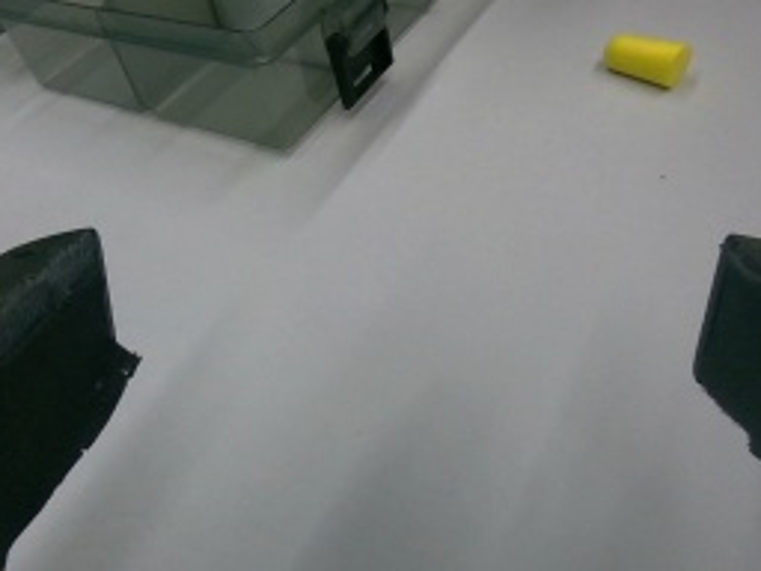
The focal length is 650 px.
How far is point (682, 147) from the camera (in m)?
0.180
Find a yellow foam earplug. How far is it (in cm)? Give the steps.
Pixel: (649, 57)
Edges: (607, 44), (684, 67)
Size in pixels = √((684 - 607)² + (67 - 44)²) = 80 px
Physical size ≈ 2.4 cm
Depth = focal length · physical size / size in pixels = 650 · 2.4 / 80 = 19.5 cm
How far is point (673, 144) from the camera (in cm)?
18.1
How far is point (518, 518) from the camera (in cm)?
12.1
